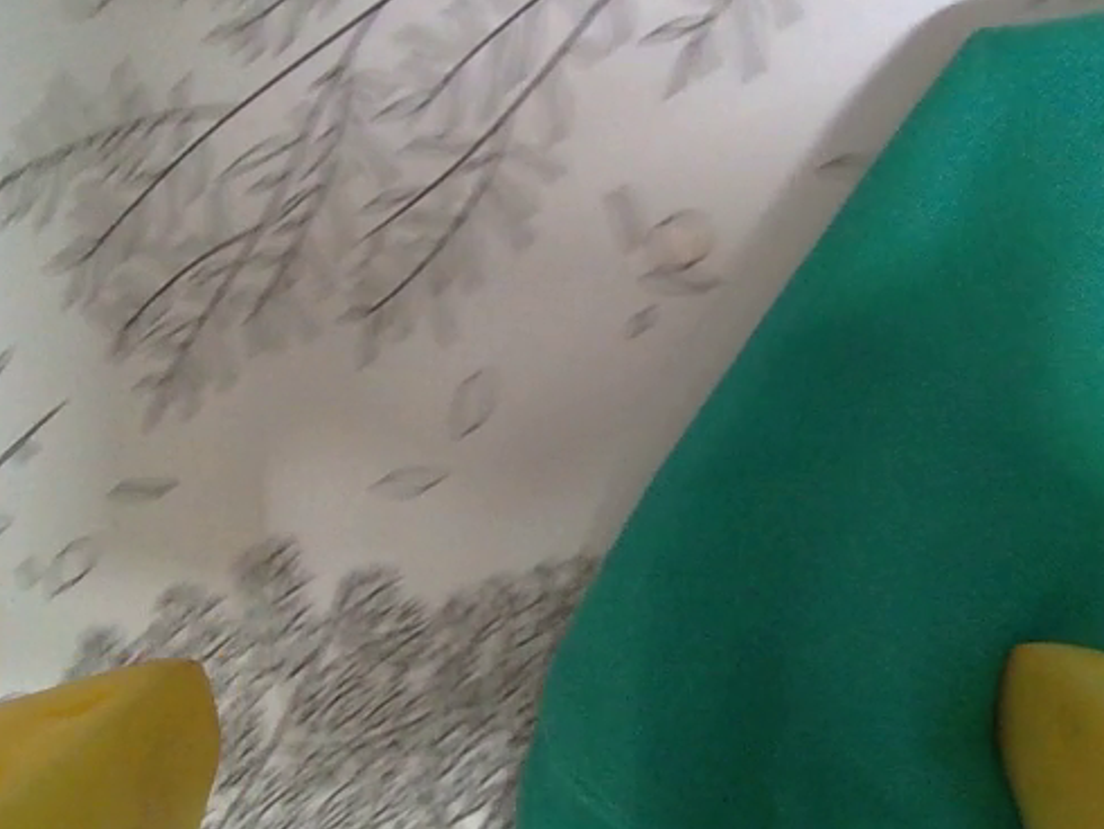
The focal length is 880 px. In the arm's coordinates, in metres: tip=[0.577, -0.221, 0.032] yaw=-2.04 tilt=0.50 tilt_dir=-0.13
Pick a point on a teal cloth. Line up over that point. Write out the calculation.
Teal cloth: at (1001, 426)
Where the gripper would land: (610, 677)
Error right in the image ≈ 0.041 m
Error up in the image ≈ 0.028 m
Image right, in the arm's axes = (cos(yaw), sin(yaw)) = (cos(-2.04), sin(-2.04)) = (-0.452, -0.892)
Image up, in the arm's axes = (-sin(yaw), cos(yaw)) = (0.892, -0.452)
Move = error right × image right + error up × image up = 0.041 × (-0.452, -0.892) + 0.028 × (0.892, -0.452) = (0.006, -0.049) m
Target = tip + move = (0.577, -0.221) + (0.006, -0.049) = (0.583, -0.270) m
Distance to move = √(0.006² + (-0.049)²) = 0.049 m
Lined up already (within 0.02 m)? 0.049 ≥ 0.02, so no
